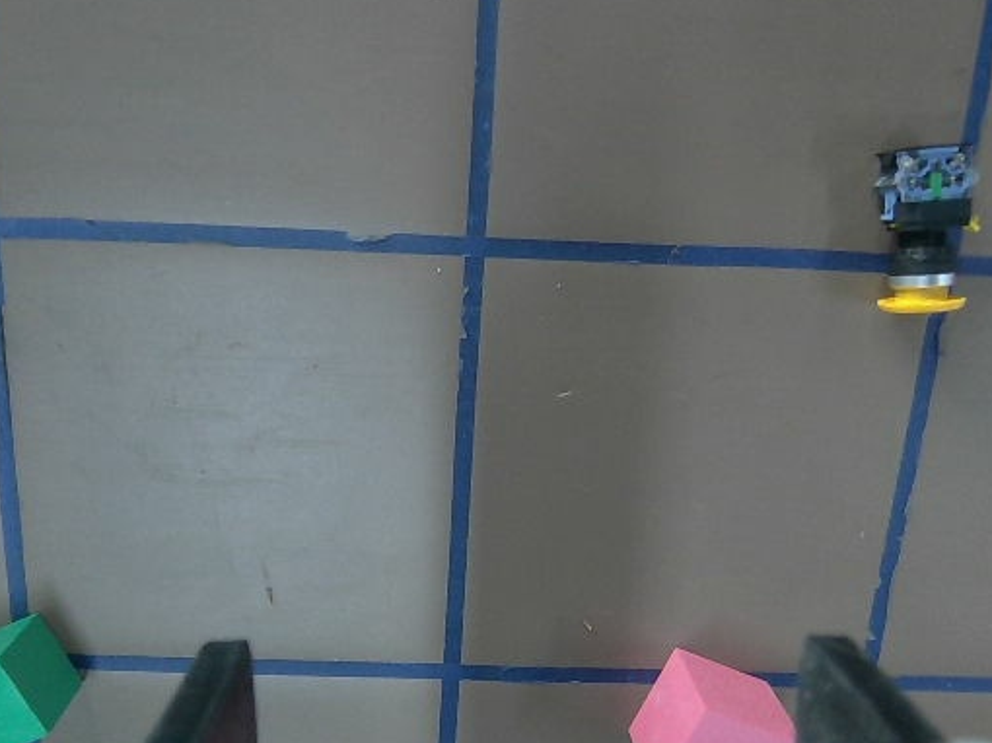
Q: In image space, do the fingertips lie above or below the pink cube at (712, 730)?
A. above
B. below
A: A.
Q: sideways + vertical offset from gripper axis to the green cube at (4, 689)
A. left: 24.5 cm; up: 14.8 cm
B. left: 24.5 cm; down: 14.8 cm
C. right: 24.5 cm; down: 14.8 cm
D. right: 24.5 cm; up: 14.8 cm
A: B.
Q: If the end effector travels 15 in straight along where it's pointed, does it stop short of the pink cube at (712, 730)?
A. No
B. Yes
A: A.
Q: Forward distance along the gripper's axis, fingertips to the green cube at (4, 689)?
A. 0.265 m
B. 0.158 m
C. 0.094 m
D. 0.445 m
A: A.
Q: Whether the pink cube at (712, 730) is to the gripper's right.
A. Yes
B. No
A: A.
